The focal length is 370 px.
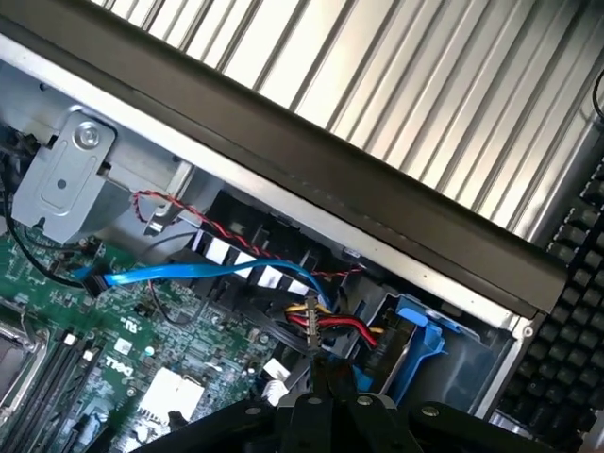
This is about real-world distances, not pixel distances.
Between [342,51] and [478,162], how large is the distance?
0.563 ft

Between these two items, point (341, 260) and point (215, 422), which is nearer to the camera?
point (215, 422)

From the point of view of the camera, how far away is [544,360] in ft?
1.098

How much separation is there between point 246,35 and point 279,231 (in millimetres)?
219

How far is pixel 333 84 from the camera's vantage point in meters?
0.359

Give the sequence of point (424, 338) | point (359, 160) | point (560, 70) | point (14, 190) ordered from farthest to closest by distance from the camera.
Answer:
point (560, 70) → point (14, 190) → point (424, 338) → point (359, 160)

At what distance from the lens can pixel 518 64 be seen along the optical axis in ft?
1.187

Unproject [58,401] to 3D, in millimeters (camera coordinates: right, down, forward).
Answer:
(-216, 152, 327)

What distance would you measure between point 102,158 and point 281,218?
0.421ft

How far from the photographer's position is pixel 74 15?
0.181m

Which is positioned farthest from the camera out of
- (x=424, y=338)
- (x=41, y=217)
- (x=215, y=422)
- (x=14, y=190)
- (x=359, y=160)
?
(x=14, y=190)

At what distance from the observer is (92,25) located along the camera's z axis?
18.1cm

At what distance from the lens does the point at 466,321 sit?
0.690ft

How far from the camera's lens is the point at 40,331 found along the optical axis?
0.329 meters

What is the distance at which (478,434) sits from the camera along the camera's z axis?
0.295 ft

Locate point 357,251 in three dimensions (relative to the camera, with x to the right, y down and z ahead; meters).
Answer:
(0.028, 0.010, 0.187)

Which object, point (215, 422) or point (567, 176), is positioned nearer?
point (215, 422)

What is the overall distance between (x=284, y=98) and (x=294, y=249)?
177 mm

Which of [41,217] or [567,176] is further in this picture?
[567,176]

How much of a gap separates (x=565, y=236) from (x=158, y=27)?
426mm

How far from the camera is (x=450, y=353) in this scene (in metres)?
0.238

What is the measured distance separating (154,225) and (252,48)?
239mm

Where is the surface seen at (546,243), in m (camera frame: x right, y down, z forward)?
(0.231, 0.012, 0.346)
